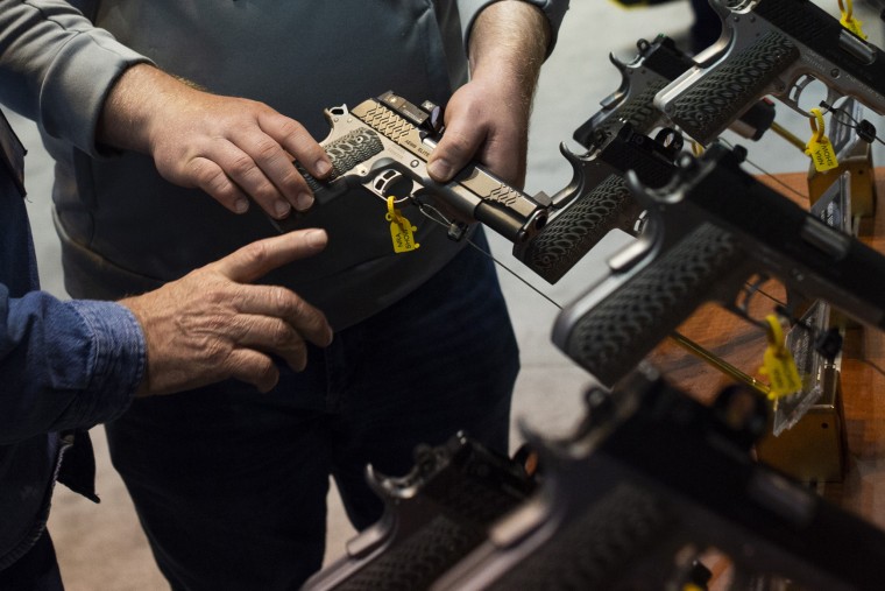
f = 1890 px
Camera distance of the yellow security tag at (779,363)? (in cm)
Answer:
The yellow security tag at (779,363) sits about 114.0 centimeters away.
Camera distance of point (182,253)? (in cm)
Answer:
Point (182,253) sits about 141.3 centimeters away.
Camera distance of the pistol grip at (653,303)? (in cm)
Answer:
The pistol grip at (653,303) sits about 107.4 centimeters away.
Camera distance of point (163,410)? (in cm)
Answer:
Point (163,410) sits about 145.7 centimeters away.
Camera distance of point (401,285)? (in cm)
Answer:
Point (401,285) sits about 145.5 centimeters away.
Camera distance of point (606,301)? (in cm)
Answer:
Point (606,301) sits about 107.5 centimeters away.
